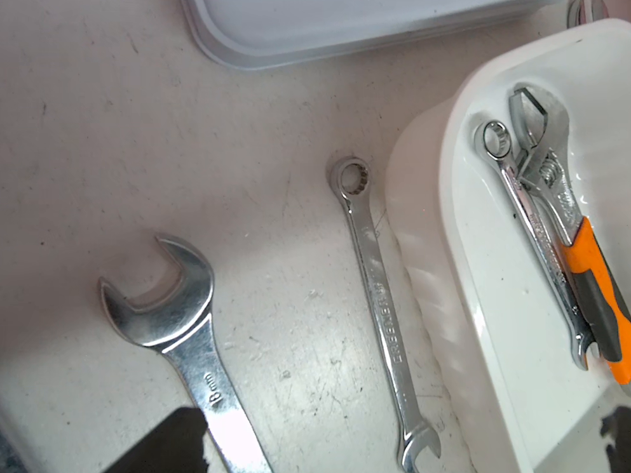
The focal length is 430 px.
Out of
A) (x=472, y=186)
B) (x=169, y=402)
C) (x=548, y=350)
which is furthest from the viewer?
(x=548, y=350)

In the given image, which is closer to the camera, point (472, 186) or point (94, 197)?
point (94, 197)

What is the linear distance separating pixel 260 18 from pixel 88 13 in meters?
0.058

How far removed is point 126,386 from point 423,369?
127mm

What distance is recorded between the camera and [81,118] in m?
0.162

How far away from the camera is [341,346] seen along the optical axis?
0.199 m

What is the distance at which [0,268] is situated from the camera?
16.0 centimetres

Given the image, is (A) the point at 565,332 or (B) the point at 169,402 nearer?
(B) the point at 169,402

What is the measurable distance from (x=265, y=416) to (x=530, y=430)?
0.158 m

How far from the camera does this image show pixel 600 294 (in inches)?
9.26

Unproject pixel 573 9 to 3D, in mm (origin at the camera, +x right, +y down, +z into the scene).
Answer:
(166, -138, 238)

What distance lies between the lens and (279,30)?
0.157m

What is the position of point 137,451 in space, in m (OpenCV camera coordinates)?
(-0.031, 0.037, 0.092)

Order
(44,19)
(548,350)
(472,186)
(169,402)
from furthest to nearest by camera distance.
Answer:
(548,350) > (472,186) > (169,402) > (44,19)

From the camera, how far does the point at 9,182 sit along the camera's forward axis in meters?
0.158

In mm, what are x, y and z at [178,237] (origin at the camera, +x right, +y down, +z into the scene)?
(-49, -1, 174)

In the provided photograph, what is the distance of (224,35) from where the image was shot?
153 millimetres

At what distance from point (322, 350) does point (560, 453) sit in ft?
0.557

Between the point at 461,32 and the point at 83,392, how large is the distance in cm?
21.9

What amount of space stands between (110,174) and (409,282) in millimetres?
131

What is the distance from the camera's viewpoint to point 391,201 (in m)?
0.187

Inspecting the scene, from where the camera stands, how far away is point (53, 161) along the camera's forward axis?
0.161 metres

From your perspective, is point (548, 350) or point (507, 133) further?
point (548, 350)
